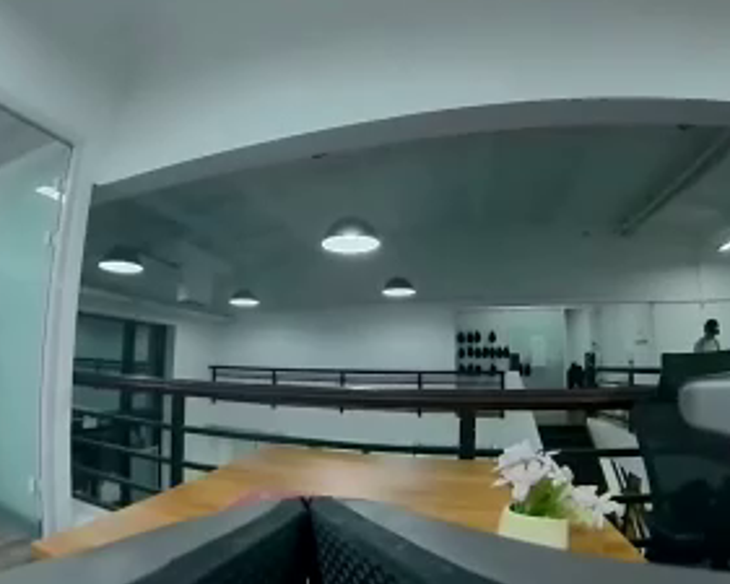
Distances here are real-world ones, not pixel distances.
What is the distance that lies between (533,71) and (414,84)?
56.1cm

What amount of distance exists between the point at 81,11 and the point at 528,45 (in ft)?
9.142

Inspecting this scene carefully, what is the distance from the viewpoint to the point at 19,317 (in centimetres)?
185.8

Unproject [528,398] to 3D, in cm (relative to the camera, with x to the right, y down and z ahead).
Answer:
(64.6, 40.8, 148.4)

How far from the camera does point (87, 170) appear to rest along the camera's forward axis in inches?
81.97

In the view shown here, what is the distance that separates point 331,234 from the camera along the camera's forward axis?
11.923ft

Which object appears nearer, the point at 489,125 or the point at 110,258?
the point at 489,125

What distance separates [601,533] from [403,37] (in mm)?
2168

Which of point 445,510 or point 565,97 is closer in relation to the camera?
point 445,510

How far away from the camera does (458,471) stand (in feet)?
3.849

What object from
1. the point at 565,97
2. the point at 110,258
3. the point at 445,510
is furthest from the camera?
the point at 110,258

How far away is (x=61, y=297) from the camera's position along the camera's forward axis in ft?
6.154

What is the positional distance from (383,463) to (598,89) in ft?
5.984

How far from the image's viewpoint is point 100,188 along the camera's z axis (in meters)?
2.207

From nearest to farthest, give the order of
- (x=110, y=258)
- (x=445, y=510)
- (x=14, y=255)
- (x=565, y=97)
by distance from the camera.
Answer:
(x=445, y=510)
(x=565, y=97)
(x=14, y=255)
(x=110, y=258)

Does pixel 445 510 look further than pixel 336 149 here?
No

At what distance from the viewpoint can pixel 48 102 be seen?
178.7 centimetres

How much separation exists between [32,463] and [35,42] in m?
2.555

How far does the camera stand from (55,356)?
1815mm

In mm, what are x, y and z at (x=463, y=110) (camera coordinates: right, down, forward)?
(466, -831, 1736)

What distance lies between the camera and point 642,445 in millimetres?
1140

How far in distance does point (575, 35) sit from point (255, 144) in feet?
5.551

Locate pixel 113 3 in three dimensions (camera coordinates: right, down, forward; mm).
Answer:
(-1767, -2187, 2181)
